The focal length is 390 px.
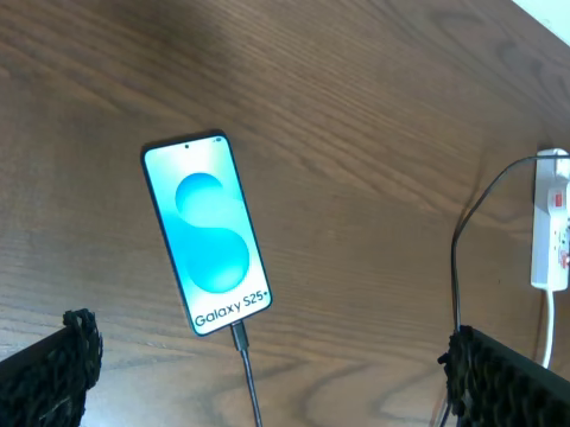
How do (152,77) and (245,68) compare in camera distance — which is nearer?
(152,77)

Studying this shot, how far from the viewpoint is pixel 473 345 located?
0.090m

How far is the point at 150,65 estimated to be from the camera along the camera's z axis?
0.307 metres

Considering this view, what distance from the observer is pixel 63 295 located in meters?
0.268

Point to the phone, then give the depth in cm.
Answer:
(207, 233), 31.3 cm

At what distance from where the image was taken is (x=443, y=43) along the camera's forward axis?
0.492 m

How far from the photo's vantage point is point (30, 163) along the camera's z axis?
0.262m

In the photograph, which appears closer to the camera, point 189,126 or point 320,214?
point 189,126

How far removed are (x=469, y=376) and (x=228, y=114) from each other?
29.4 cm

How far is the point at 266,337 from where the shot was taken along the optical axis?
0.346 metres

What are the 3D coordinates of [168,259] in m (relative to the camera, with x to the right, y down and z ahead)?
(-0.094, 0.037, 0.306)

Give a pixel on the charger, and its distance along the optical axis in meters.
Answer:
[239, 337], 0.328 meters

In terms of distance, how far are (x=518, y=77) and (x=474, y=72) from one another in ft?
0.340

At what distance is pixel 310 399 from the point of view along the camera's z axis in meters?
0.365

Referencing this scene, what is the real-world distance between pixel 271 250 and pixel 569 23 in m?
0.622

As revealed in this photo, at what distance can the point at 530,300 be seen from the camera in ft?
1.824

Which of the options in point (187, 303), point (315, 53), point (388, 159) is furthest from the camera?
point (388, 159)

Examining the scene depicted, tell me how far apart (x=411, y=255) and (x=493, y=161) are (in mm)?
202

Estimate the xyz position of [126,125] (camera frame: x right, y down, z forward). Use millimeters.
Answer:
(-124, -69, 296)
